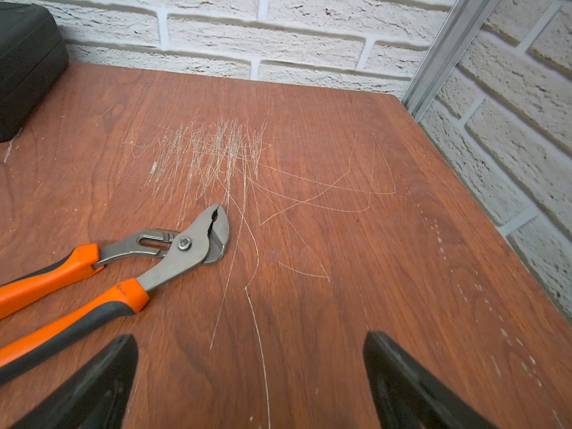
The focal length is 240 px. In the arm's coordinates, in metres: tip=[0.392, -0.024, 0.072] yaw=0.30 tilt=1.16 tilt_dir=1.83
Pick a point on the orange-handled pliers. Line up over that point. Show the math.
Orange-handled pliers: pixel (200, 245)
Spot straight below the gripper: (243, 373)
Gap right in the picture ≈ -0.035 m
Gap up in the picture ≈ 0.072 m
Picture right, in the arm's axes = (cos(yaw), sin(yaw)) = (cos(0.30), sin(0.30)) = (0.955, 0.296)
Picture up, in the arm's axes = (-sin(yaw), cos(yaw)) = (-0.296, 0.955)
Move = gap right · picture right + gap up · picture up = -0.035 · (0.955, 0.296) + 0.072 · (-0.296, 0.955) = (-0.055, 0.058) m
Goal = tip + move = (0.392, -0.024) + (-0.055, 0.058) = (0.337, 0.034) m
Length of the move = √((-0.055)² + 0.058²) = 0.080 m
Lined up before moving (within 0.02 m)? 0.080 ≥ 0.02, so no
